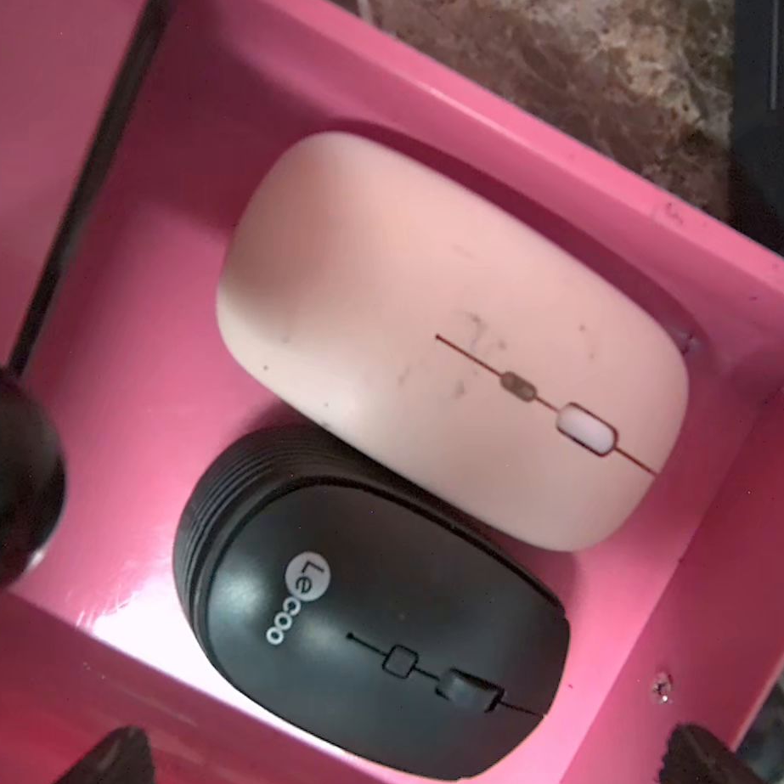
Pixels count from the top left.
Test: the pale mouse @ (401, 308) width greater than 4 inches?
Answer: No.
